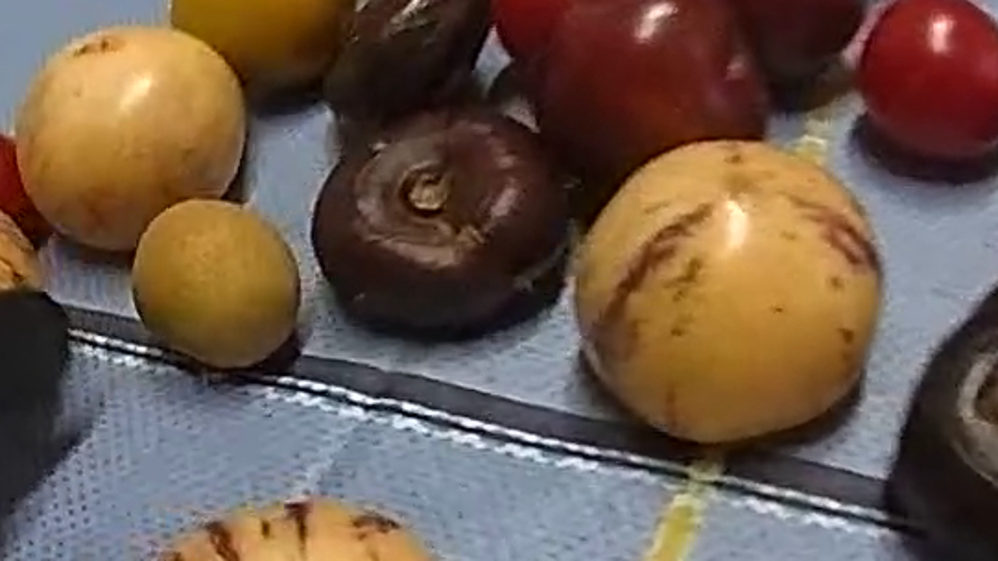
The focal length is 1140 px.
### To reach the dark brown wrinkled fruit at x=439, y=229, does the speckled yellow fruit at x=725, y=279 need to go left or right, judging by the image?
left

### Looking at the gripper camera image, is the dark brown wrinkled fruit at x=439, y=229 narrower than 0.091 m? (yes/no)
yes

